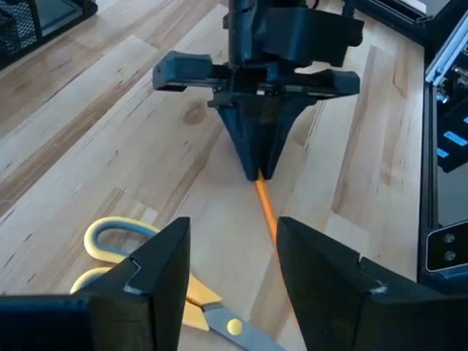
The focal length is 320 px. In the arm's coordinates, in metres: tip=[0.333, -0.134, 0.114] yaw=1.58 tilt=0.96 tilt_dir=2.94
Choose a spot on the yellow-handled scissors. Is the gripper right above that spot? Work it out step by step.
Yellow-handled scissors: pixel (207, 316)
Spot straight below the gripper: (166, 311)
Offset right in the picture ≈ 0.026 m
Offset up in the picture ≈ -0.004 m
Picture right, in the arm's axes = (cos(yaw), sin(yaw)) = (cos(1.58), sin(1.58)) = (-0.009, 1.000)
Picture up, in the arm's axes = (-sin(yaw), cos(yaw)) = (-1.000, -0.009)
Move = offset right · picture right + offset up · picture up = 0.026 · (-0.009, 1.000) + (-0.004) · (-1.000, -0.009) = (0.004, 0.026) m
New position = tip + move = (0.333, -0.134) + (0.004, 0.026) = (0.337, -0.108) m
Length of the move = √(0.004² + 0.026²) = 0.026 m
Lined up (within 0.02 m)? 0.026 ≥ 0.02, so no
